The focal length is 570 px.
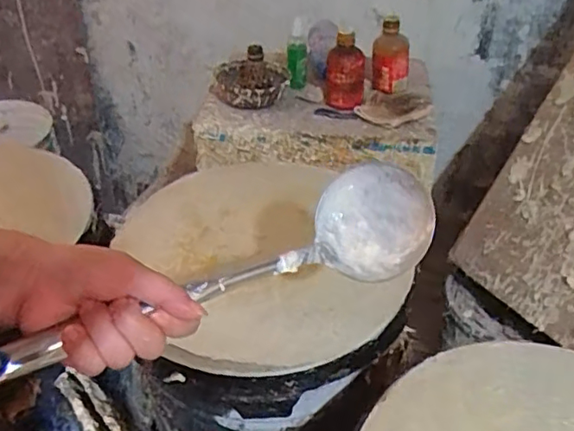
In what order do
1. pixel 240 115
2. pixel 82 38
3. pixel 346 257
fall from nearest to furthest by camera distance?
1. pixel 346 257
2. pixel 240 115
3. pixel 82 38

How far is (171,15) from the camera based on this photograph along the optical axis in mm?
1599

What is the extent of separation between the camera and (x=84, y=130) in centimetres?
180.9

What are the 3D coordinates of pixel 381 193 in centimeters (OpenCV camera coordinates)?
(7.7, -1.8, 46.5)

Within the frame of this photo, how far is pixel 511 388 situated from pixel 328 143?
0.538 m

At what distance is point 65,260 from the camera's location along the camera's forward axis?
35.8 cm

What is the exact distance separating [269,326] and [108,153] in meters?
1.395

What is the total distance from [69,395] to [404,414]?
394 millimetres

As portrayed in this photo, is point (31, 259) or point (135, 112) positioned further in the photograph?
point (135, 112)

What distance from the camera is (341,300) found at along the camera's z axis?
0.653 m

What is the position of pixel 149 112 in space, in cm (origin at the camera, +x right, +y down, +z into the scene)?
(-44.1, -33.1, 183.6)

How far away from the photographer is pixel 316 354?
605mm

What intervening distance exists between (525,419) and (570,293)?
672mm

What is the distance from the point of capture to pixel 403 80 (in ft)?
3.659

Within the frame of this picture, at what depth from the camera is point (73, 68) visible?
171.5 cm

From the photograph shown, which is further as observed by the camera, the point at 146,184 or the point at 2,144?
the point at 146,184

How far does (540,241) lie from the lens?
1.206 metres

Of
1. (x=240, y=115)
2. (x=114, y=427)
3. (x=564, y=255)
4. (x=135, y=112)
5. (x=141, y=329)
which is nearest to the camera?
(x=141, y=329)

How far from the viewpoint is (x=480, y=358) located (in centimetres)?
59.5

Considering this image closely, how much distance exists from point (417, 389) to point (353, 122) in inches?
21.73

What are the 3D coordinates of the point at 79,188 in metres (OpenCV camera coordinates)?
(-0.632, -0.083, 1.752)

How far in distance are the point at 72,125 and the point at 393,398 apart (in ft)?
4.989

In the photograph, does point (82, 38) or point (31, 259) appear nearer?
point (31, 259)
